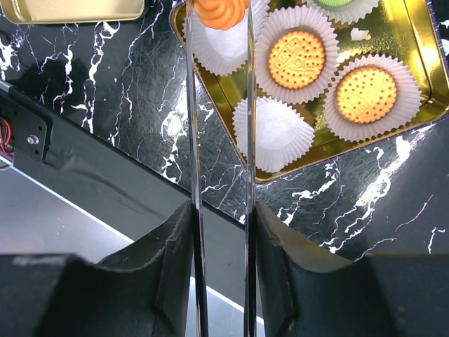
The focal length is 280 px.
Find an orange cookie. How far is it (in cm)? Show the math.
Pixel: (297, 61)
Opposite edges: (270, 54), (323, 65)
Apparent size = sqrt((323 - 270)**2 + (65 - 54)**2) = 54 px
Physical size ~ 4.8 cm
Depth = focal length * physical size / apparent size = 280 * 4.8 / 54 = 24.9 cm
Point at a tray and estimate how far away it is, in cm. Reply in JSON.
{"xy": [400, 26], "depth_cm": 21.7}
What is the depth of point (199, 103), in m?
0.301
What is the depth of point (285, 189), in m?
0.314
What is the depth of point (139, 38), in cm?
29.0
